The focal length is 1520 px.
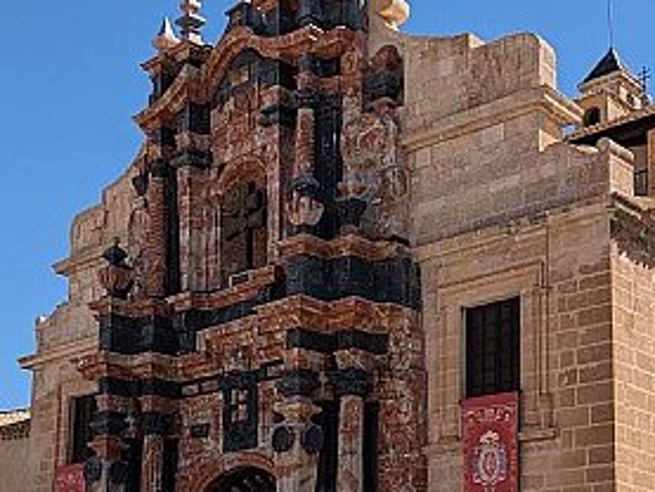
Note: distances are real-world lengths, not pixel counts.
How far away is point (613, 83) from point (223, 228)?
1677cm

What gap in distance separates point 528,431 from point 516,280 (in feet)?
6.26

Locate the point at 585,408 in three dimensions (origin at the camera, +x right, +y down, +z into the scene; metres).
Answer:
(2.92, 1.83, 17.17)

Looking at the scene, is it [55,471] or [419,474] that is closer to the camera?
[419,474]

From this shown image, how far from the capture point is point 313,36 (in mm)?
21337

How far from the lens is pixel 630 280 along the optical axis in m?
17.7

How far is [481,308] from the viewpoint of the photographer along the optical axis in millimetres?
18878

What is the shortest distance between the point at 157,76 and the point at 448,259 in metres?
7.15

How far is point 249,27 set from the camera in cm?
2257

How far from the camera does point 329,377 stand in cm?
1968

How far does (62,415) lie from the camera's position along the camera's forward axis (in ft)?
80.5

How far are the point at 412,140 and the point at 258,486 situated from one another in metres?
5.28

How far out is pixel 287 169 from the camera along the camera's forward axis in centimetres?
2169

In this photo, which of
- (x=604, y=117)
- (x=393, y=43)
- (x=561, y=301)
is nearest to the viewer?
(x=561, y=301)

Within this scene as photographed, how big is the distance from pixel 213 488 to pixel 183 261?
354 cm

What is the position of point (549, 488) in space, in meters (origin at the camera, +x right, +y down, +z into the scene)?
(2.53, 2.76, 17.25)

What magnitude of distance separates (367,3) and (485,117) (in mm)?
3280

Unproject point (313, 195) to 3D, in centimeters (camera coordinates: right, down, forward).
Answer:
(-19, -68, 2049)

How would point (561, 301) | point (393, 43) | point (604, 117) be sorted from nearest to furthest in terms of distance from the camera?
point (561, 301), point (393, 43), point (604, 117)

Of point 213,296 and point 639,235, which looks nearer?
point 639,235

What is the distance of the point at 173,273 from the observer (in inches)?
910

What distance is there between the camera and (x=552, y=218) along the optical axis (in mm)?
18032

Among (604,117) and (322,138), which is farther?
(604,117)
